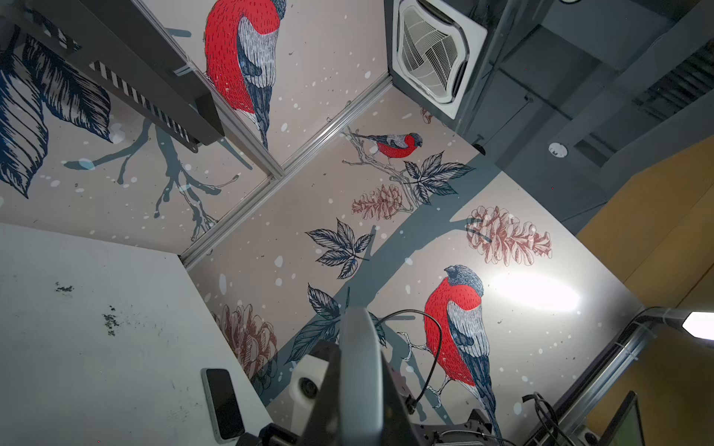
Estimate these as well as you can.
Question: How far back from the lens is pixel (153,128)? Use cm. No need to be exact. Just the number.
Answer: 54

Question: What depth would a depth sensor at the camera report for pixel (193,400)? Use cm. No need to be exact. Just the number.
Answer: 51

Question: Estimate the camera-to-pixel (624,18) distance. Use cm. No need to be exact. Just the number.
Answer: 136

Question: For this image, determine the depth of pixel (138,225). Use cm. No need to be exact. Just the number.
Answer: 67

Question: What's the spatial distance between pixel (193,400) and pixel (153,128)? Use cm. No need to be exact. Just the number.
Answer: 54

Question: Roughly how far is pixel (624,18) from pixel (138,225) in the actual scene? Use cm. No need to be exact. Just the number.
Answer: 239

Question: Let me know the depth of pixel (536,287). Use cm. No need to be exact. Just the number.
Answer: 70

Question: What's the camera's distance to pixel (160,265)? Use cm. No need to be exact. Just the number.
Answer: 71

